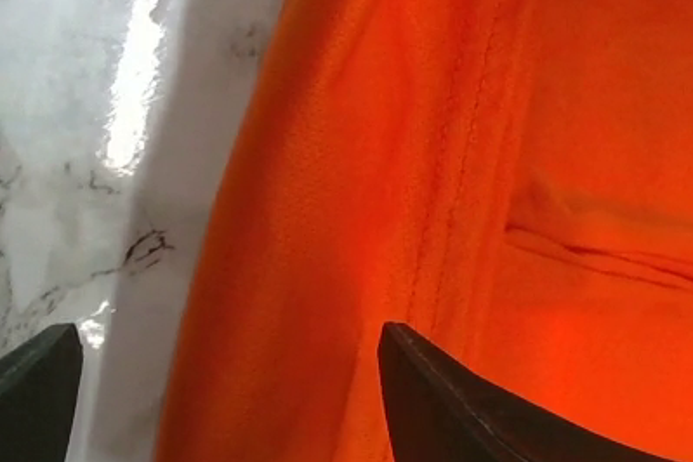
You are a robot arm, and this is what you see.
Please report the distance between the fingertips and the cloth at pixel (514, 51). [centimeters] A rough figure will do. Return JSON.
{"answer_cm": 10}
